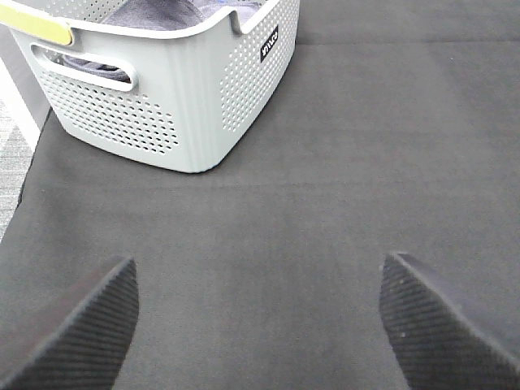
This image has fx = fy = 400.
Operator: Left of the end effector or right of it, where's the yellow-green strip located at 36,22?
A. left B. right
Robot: A.
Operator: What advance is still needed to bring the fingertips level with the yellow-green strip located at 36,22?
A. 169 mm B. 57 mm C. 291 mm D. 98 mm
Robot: C.
